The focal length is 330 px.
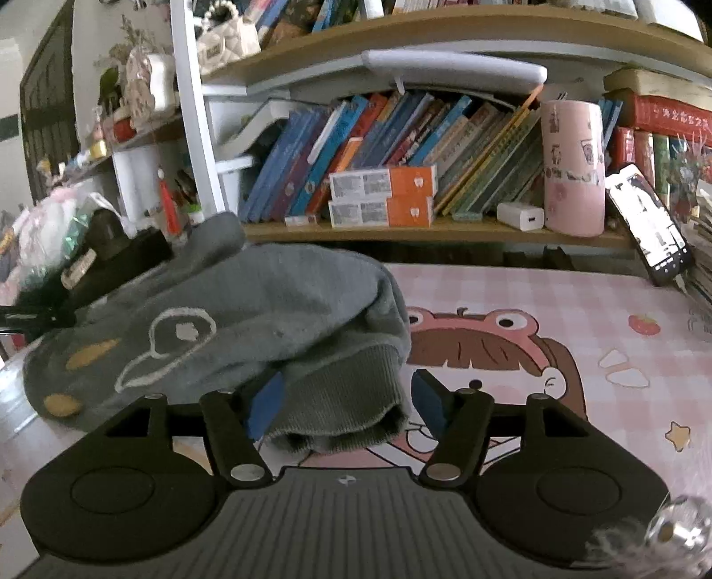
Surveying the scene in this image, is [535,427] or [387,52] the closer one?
[535,427]

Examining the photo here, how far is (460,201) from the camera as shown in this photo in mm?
440

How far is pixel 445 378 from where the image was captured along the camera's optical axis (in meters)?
0.22

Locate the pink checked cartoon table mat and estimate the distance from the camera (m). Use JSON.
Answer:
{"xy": [557, 320], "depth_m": 0.255}

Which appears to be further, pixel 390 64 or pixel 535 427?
pixel 390 64

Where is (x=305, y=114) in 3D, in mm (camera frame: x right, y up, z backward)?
(-62, 296, -485)

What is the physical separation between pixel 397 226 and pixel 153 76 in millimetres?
520

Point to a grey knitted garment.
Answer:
[231,329]

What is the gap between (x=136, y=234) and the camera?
25.01 inches

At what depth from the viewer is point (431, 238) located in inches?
16.71

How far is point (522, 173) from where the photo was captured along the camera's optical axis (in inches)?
15.27

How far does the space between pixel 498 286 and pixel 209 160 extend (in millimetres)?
471

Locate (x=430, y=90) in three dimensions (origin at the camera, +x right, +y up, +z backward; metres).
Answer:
(0.121, 0.286, -0.389)

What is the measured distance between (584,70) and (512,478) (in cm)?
62.3

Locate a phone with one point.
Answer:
(650, 222)

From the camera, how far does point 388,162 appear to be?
0.46 m

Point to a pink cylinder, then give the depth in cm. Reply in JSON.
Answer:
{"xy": [573, 169], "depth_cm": 29.4}

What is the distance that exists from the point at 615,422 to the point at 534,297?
0.572ft

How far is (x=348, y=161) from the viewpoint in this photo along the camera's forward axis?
1.570ft

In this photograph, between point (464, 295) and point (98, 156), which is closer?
point (464, 295)

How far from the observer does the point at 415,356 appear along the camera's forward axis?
0.819 ft

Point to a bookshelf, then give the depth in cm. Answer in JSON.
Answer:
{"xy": [399, 232], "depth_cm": 43.8}
